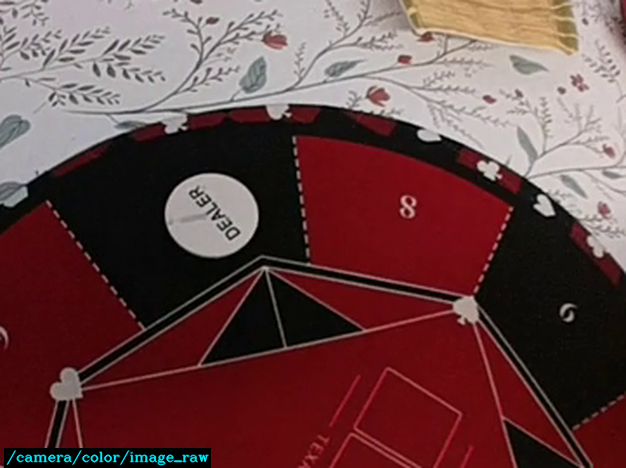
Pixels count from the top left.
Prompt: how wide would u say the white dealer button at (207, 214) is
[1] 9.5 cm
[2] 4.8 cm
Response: [2]

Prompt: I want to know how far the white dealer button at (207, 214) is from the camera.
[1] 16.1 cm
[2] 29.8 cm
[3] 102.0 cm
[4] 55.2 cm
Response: [2]

